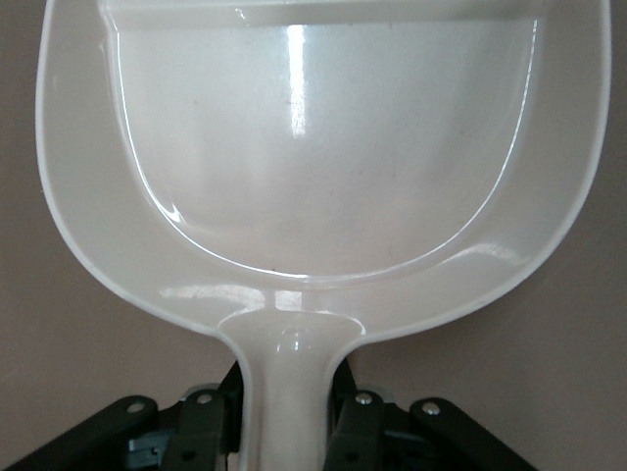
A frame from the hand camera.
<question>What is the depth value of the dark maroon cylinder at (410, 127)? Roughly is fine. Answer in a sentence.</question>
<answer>This photo doesn't show any dark maroon cylinder.</answer>
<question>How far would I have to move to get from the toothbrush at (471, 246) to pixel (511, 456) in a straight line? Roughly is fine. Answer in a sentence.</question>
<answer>No toothbrush in view, so I can't say.</answer>
<question>Locate the beige dustpan and estimate the distance from the camera (mm).</question>
<answer>(323, 167), 184mm</answer>
